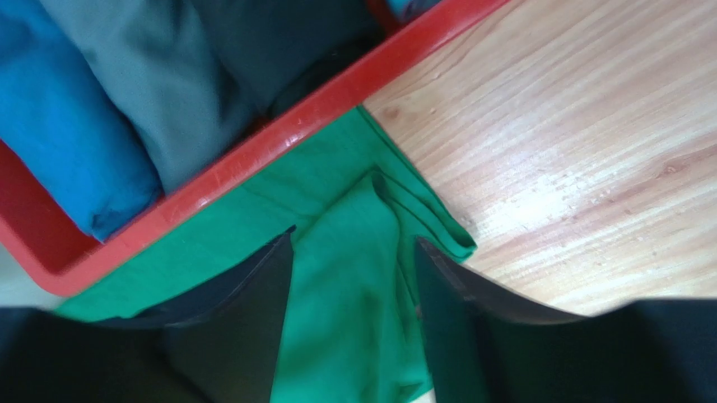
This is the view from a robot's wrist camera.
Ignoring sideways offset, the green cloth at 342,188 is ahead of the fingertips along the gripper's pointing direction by 0.08m.
